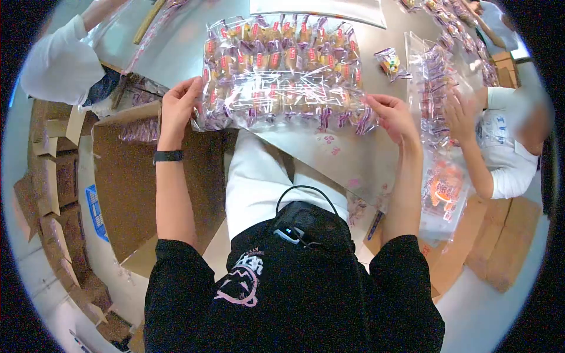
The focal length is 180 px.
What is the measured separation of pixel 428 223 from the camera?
0.427 metres

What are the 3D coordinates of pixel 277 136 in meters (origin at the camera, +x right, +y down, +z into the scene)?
(-0.003, -0.084, 0.386)

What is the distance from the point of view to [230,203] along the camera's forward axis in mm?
487

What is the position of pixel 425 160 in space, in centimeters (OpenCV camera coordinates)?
(41.9, -4.1, 39.0)

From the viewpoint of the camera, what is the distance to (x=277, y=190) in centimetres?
47.7

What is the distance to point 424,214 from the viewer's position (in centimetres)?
41.8

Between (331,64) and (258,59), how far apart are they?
13.9 cm

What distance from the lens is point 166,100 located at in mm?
272

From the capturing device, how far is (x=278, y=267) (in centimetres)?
32.7

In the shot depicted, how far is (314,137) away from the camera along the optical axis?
384 millimetres

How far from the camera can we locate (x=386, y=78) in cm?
36.1

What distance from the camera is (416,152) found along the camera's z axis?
26.2cm

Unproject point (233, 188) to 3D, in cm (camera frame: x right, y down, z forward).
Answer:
(-12.7, 3.9, 49.2)
